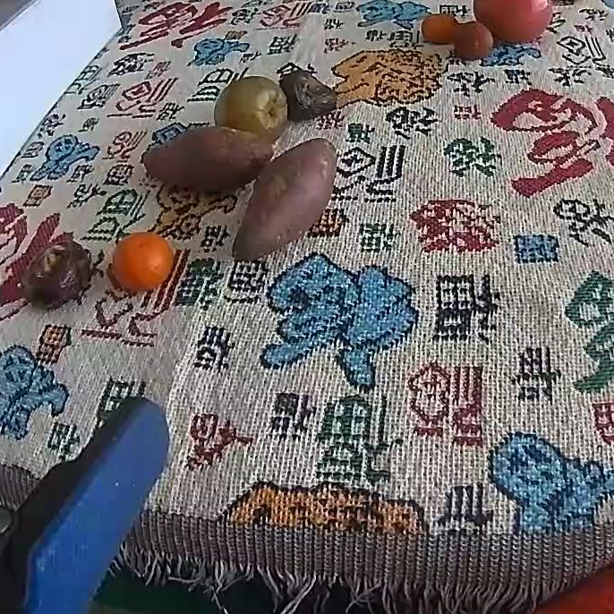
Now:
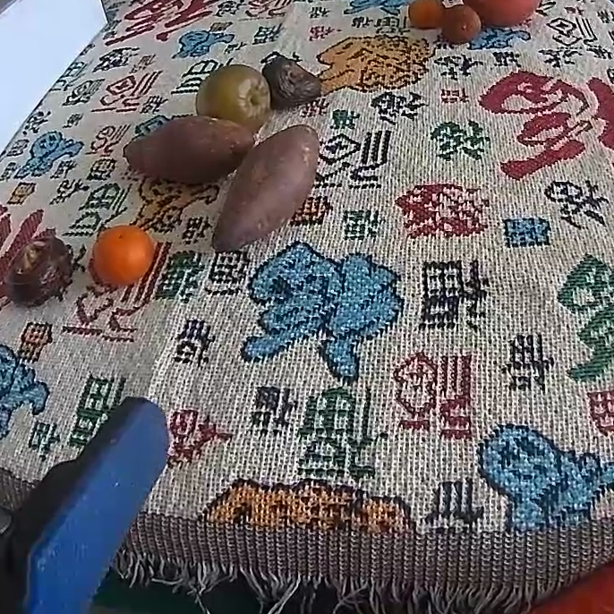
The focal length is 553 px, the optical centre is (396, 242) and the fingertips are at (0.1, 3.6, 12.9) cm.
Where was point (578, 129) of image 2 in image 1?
[587, 148]
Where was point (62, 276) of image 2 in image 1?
[81, 280]
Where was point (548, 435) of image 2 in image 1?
[554, 443]
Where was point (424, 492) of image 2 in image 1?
[437, 496]
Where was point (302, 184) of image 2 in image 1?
[319, 197]
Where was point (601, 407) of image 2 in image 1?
[605, 418]
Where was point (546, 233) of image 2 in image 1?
[555, 249]
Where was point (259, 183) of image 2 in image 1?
[278, 195]
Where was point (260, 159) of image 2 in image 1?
[280, 172]
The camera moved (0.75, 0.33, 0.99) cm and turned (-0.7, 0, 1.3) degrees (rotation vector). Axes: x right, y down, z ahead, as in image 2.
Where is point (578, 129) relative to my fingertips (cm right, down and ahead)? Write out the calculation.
Match in image 1: (587, 148)
Lens distortion: small
Corrected for the turn = (587, 148) rotated by (0.7, 0, -1.3) degrees = (585, 137)
Disparity in y = 137 - 129 = 8 px, too small to triangulate
Depth ≈ 33.2 cm
Right of the camera ≈ 11.6 cm
Down from the camera ≈ -7.2 cm
From the fingertips = (right, down, depth) - fingertips = (11.6, -7.2, 33.2) - (0.1, 3.6, 12.9) = (11.5, -10.8, 20.3) cm
Between the fingers? no
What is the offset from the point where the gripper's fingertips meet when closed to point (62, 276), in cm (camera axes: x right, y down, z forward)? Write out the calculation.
Match in image 1: (81, 280)
Lens distortion: too large to triangulate
Depth ≈ 26.3 cm
Right of the camera ≈ -18.4 cm
Down from the camera ≈ 1.8 cm
From the fingertips = (right, down, depth) - fingertips = (-18.4, 1.8, 26.3) - (0.1, 3.6, 12.9) = (-18.5, -1.8, 13.4) cm
Between the fingers? no
